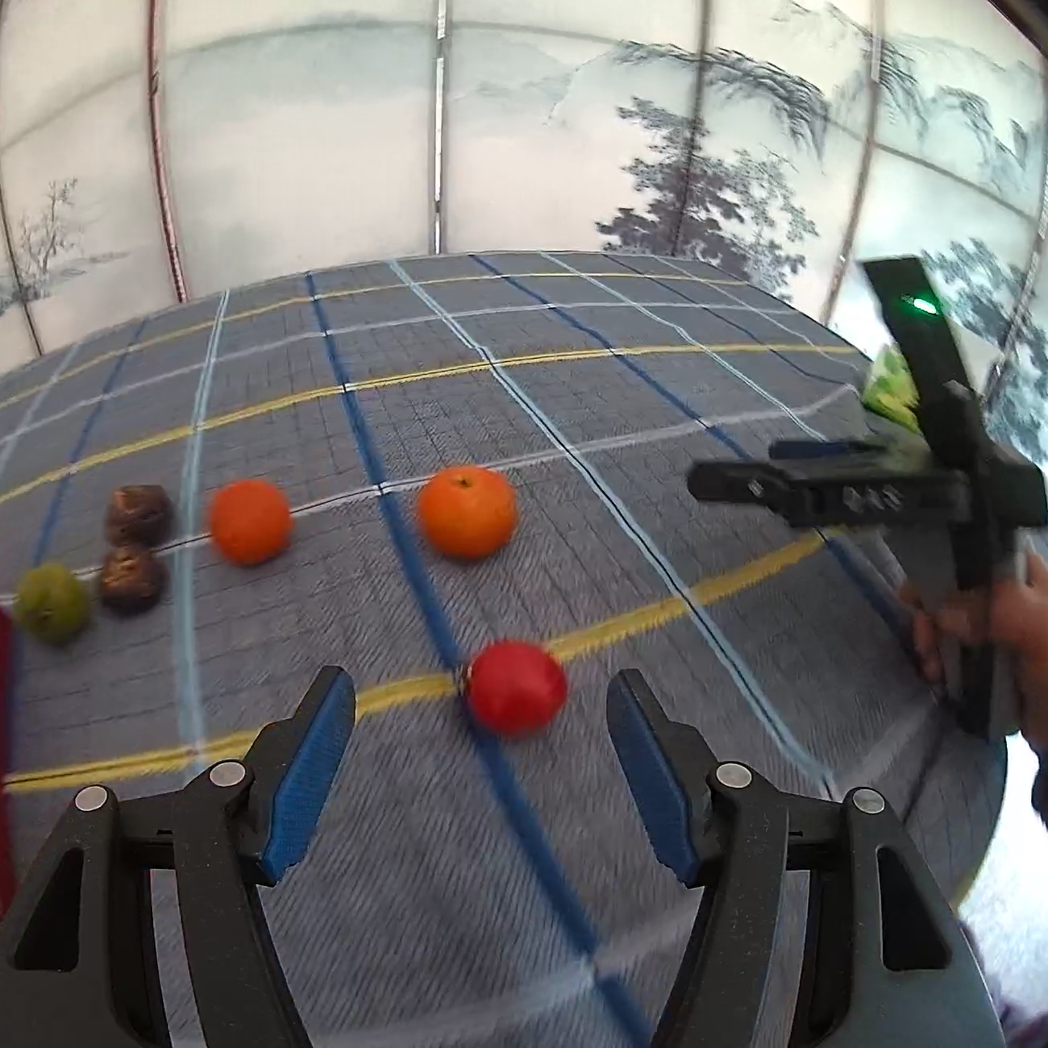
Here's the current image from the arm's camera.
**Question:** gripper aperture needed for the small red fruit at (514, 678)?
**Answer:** Approximately 0.031 metres.

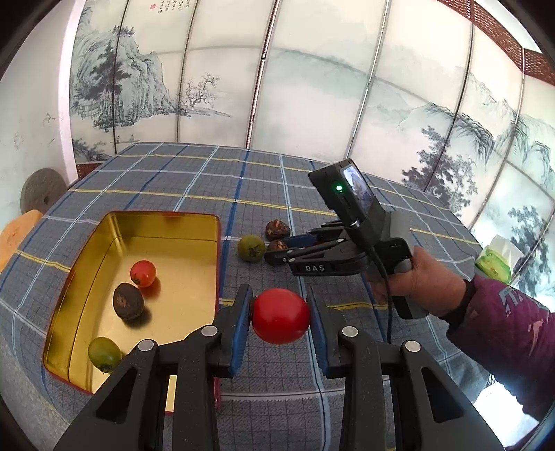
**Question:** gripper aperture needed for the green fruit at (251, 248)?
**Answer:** Approximately 0.036 metres.

